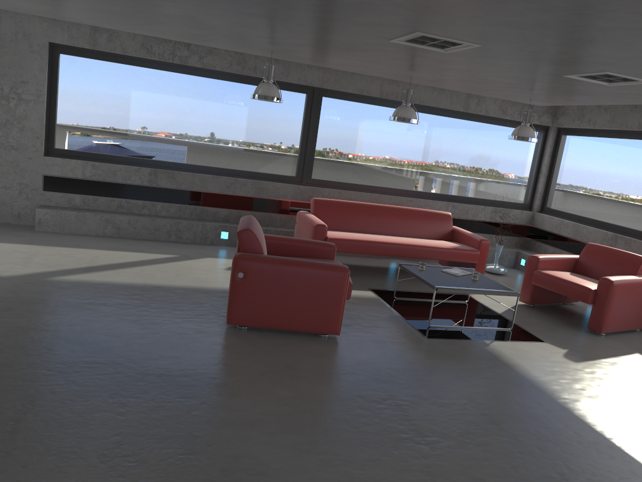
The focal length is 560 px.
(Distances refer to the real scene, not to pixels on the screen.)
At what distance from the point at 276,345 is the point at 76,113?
498cm

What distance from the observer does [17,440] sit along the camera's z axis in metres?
2.92

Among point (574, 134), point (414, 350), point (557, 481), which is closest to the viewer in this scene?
point (557, 481)

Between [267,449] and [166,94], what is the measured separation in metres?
6.08

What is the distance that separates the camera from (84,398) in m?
3.42

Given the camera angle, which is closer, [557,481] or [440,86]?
[557,481]

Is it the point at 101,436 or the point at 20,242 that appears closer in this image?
the point at 101,436

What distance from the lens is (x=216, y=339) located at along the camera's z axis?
4.64 m

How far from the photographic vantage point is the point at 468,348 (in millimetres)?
5294

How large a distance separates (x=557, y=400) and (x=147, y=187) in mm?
6013

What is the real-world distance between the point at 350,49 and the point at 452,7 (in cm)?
229

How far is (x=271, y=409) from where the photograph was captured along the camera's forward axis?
3615mm

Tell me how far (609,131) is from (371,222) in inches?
155

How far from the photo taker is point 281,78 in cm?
816

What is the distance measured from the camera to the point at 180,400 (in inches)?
140

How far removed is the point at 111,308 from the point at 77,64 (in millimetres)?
4174

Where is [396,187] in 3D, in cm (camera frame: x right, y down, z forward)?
(125, -88, 919)

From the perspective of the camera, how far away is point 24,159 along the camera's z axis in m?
7.49

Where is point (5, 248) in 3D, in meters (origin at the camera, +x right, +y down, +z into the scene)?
(-3.62, 0.09, 6.38)

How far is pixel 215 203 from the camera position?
27.2 feet

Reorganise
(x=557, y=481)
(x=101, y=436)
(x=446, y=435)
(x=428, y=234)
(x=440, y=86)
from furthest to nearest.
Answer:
(x=428, y=234), (x=440, y=86), (x=446, y=435), (x=557, y=481), (x=101, y=436)

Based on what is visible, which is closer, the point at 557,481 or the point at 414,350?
the point at 557,481

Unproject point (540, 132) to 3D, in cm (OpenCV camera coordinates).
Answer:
(381, -188, 965)
